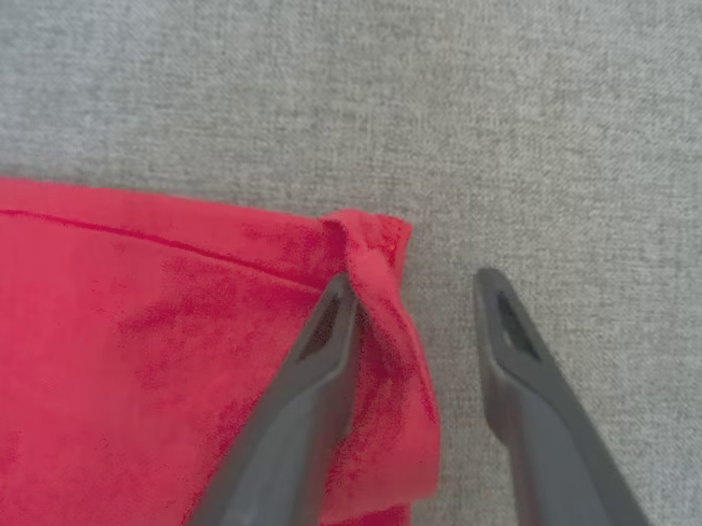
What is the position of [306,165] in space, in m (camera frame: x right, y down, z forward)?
(-0.009, -0.020, 0.110)

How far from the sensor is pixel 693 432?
0.107 meters

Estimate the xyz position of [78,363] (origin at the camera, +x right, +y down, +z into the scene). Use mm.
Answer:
(-55, 20, 116)

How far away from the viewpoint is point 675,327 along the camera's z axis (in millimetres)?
107

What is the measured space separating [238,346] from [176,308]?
15 millimetres

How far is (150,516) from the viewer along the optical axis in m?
0.114

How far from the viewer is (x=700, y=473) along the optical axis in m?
0.108

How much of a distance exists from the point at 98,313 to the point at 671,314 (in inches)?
4.78

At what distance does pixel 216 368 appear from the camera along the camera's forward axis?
11.5 centimetres

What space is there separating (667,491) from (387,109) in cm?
10.5

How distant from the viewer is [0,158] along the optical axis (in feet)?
0.366

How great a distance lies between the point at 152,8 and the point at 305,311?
0.221 ft

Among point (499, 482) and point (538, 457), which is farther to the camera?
point (499, 482)

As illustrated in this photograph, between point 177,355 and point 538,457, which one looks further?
point 177,355

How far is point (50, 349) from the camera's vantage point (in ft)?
0.381

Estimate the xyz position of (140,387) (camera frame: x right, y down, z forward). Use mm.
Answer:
(-43, 26, 116)

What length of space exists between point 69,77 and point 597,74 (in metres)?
0.107

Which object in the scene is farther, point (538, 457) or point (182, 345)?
point (182, 345)

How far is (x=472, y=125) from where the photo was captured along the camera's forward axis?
10.9 centimetres

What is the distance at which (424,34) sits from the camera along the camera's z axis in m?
0.109
